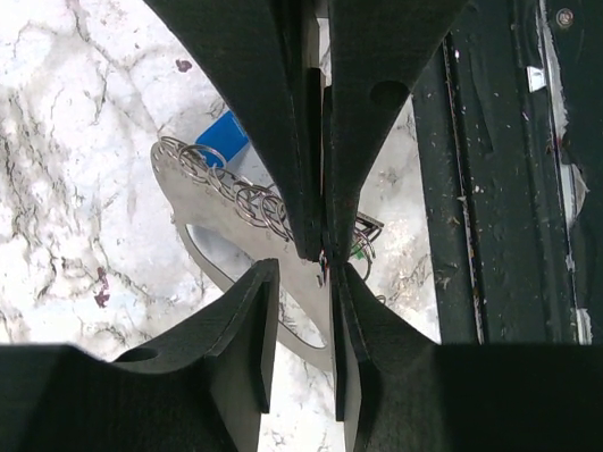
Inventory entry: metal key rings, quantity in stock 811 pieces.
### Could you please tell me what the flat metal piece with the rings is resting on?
A white marbled surface

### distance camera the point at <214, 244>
28.0 centimetres.

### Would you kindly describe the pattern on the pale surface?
Marble-like, with grey veins and speckles

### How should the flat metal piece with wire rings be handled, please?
Grip it gently, without snagging the rings

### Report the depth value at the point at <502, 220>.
28.8 centimetres.

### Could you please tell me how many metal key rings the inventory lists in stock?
The inventory lists 811 pieces in stock.

